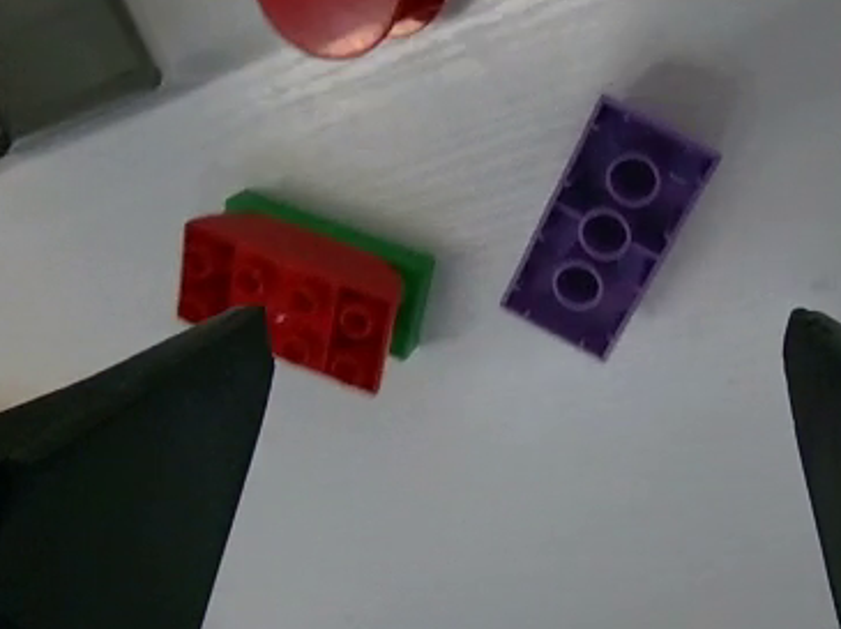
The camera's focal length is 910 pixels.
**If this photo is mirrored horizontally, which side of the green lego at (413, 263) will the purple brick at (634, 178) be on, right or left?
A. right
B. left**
B. left

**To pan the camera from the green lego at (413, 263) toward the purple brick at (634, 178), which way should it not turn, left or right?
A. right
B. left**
B. left

